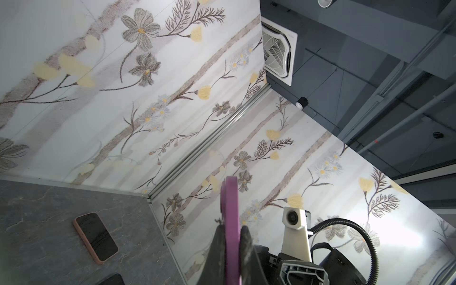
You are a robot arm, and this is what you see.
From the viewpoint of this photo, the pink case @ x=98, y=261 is 445 mm away.
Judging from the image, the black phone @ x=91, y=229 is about 146 mm long.
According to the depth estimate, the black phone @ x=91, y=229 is 485 mm from the camera.
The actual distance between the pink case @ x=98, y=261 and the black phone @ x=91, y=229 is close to 96 mm.
